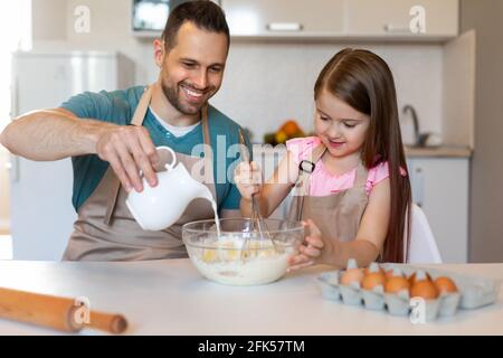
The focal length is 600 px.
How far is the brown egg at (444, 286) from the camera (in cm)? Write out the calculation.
Endpoints: (435, 284), (456, 284)
Actual size ≈ 3.2 cm
Size in the image = 456 − 435 = 21 px
Distance from the camera = focal length × actual size ÷ size in the image = 600 × 3.2 ÷ 21 = 91.4 cm
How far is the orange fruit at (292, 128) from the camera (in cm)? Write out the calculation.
Endpoints: (279, 129), (301, 129)
Actual size ≈ 12.1 cm
Size in the image = 301 − 279 = 22 px
Distance from the camera = focal length × actual size ÷ size in the image = 600 × 12.1 ÷ 22 = 330.0 cm
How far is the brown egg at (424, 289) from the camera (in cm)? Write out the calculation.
Endpoints: (410, 290), (437, 290)
Actual size ≈ 4.0 cm
Size in the image = 437 − 410 = 27 px
Distance from the camera = focal length × actual size ÷ size in the image = 600 × 4.0 ÷ 27 = 88.9 cm
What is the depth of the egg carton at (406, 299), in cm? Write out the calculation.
Endpoints: (317, 281), (494, 302)
Actual size ≈ 26.8 cm
Size in the image = √((494 − 317)² + (302 − 281)²) = 178 px
Distance from the camera = focal length × actual size ÷ size in the image = 600 × 26.8 ÷ 178 = 90.3 cm
